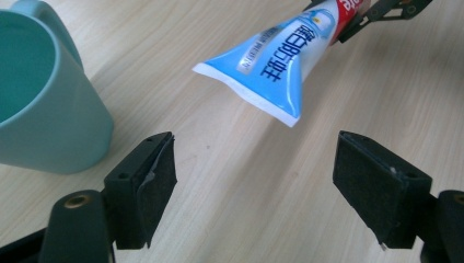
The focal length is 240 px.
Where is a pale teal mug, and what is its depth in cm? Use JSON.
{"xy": [57, 122], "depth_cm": 13.5}
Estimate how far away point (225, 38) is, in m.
0.28
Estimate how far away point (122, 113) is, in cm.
23.4
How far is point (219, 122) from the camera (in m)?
0.24
